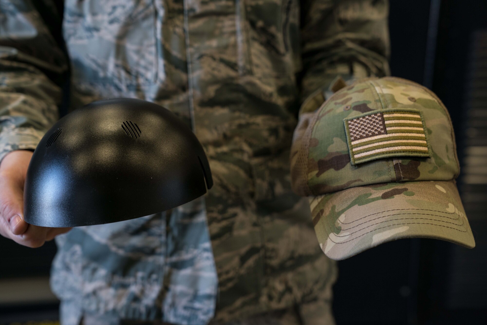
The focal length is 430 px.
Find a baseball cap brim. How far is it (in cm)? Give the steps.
Position in the image: (388, 215)
Edge pixels: (313, 223), (464, 210)
Apparent span = sqrt((464 - 313)^2 + (223 - 210)^2) = 152 px
Real span: about 15.8 cm
Depth = focal length * real span / apparent span = 430 * 15.8 / 152 = 44.7 cm
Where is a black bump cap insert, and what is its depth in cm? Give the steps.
Position in the image: (114, 167)
Edge pixels: (25, 186), (202, 148)
Apparent span = sqrt((202 - 25)^2 + (186 - 148)^2) = 181 px
Real span: about 17.6 cm
Depth = focal length * real span / apparent span = 430 * 17.6 / 181 = 41.8 cm
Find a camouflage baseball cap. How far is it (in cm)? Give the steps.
Position in the image: (379, 168)
Edge pixels: (322, 97), (468, 247)
Apparent span = sqrt((468 - 322)^2 + (247 - 97)^2) = 209 px
Real span: about 23.2 cm
Depth = focal length * real span / apparent span = 430 * 23.2 / 209 = 47.7 cm
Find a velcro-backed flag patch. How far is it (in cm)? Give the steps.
Position in the image: (386, 135)
Edge pixels: (347, 137), (425, 132)
Apparent span = sqrt((425 - 347)^2 + (137 - 132)^2) = 78 px
Real span: about 8.7 cm
Depth = focal length * real span / apparent span = 430 * 8.7 / 78 = 48.0 cm
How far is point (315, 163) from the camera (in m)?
0.506
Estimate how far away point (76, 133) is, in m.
0.424
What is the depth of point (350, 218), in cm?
45.8
